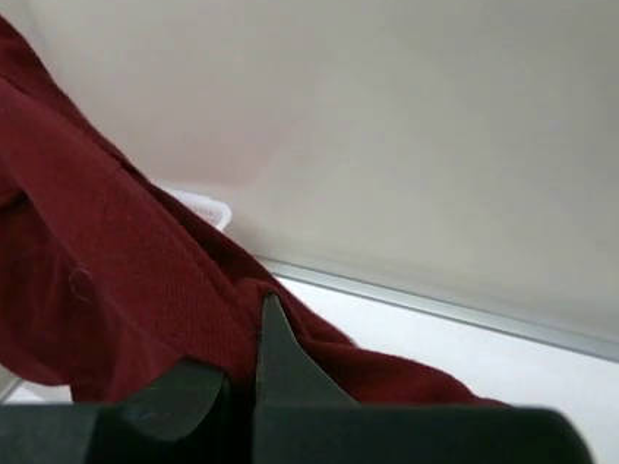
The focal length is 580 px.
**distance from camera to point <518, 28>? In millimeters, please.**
478

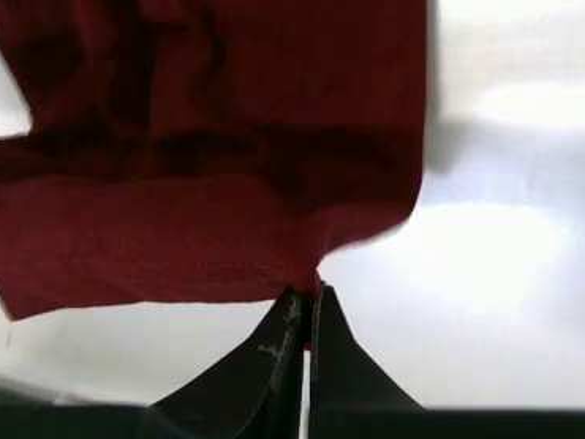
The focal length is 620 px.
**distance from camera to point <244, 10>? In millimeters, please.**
217

